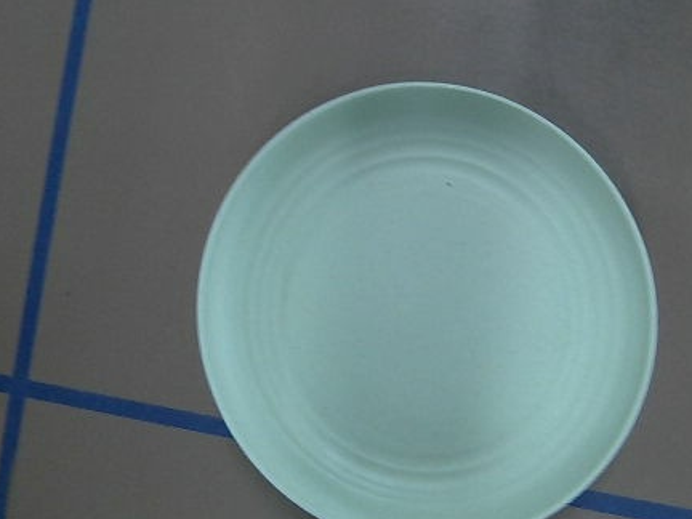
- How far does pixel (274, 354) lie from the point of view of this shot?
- 0.399 m
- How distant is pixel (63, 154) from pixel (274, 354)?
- 0.174 m
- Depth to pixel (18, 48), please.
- 0.456 m
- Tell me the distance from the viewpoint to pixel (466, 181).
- 0.390 m
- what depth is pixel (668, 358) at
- 0.368 m
